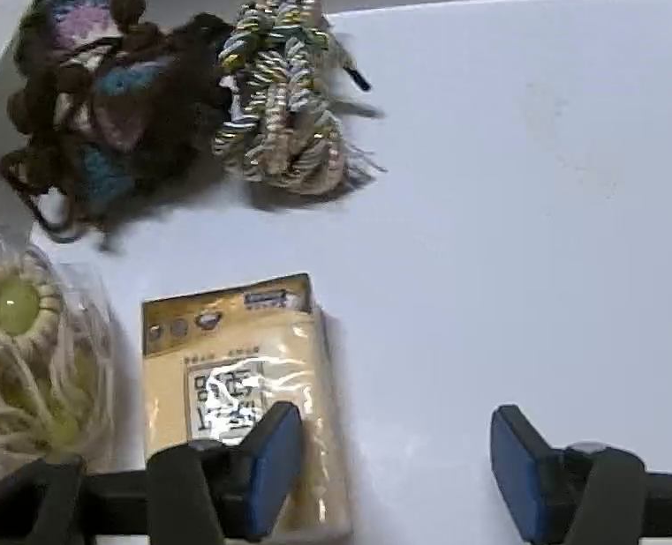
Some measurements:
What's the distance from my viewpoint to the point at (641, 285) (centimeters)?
~19.9 centimeters

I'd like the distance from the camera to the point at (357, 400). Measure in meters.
~0.197 meters

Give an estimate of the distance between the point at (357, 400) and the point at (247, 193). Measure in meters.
~0.088 meters

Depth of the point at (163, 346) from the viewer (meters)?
~0.186 meters

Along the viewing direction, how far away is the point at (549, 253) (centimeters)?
~21.0 centimeters

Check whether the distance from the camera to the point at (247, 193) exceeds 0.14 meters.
Yes

